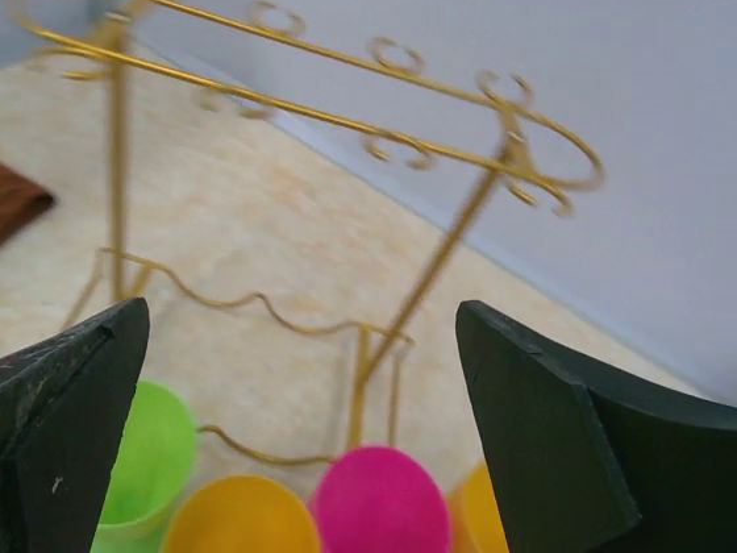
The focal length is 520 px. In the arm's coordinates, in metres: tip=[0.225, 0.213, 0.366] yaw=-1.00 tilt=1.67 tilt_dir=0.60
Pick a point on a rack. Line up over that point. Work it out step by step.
Rack: at (513, 167)
Where the gripper would land: (215, 534)
Gap right in the picture ≈ 0.114 m
Gap up in the picture ≈ 0.126 m
Picture right, in the arm's axes = (cos(yaw), sin(yaw)) = (cos(-1.00), sin(-1.00)) = (0.540, -0.841)
Picture up, in the arm's axes = (-sin(yaw), cos(yaw)) = (0.841, 0.540)
Move = gap right · picture right + gap up · picture up = 0.114 · (0.540, -0.841) + 0.126 · (0.841, 0.540) = (0.168, -0.028) m
New position = tip + move = (0.225, 0.213) + (0.168, -0.028) = (0.393, 0.185) m
Length of the move = √(0.168² + (-0.028)²) = 0.170 m
Lined up before the move (within 0.02 m)? 0.170 ≥ 0.02, so no
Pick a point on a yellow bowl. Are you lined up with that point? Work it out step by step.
Yellow bowl: at (238, 514)
Where the gripper would land: (215, 534)
Gap right in the picture ≈ 0.012 m
Gap up in the picture ≈ 0.011 m
Picture right, in the arm's axes = (cos(yaw), sin(yaw)) = (cos(-1.00), sin(-1.00)) = (0.540, -0.841)
Picture up, in the arm's axes = (-sin(yaw), cos(yaw)) = (0.841, 0.540)
Move = gap right · picture right + gap up · picture up = 0.012 · (0.540, -0.841) + 0.011 · (0.841, 0.540) = (0.016, -0.004) m
New position = tip + move = (0.225, 0.213) + (0.016, -0.004) = (0.241, 0.209) m
Length of the move = √(0.016² + (-0.004)²) = 0.016 m
Lined up (within 0.02 m)? 0.016 < 0.02, so yes
